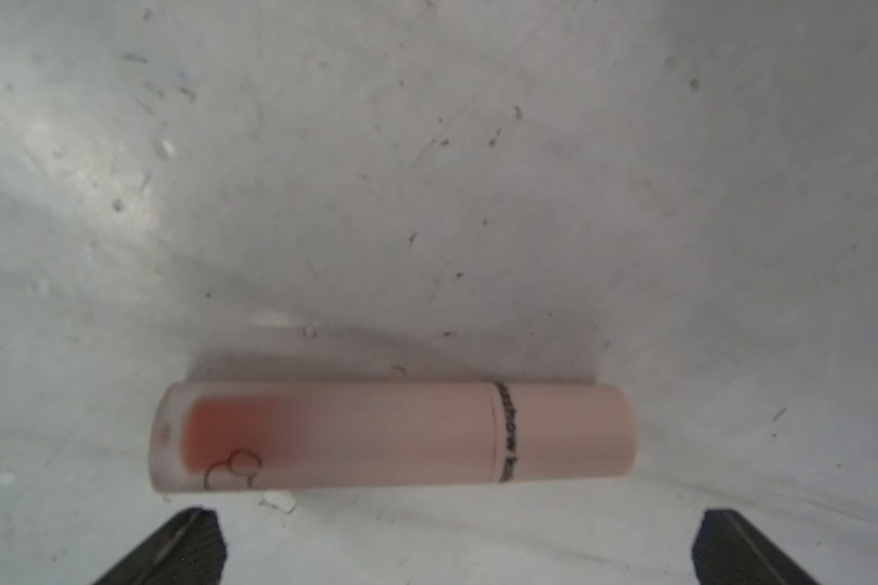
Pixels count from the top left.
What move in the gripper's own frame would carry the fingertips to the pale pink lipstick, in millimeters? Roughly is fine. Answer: 12 to the left, 18 up, 6 forward
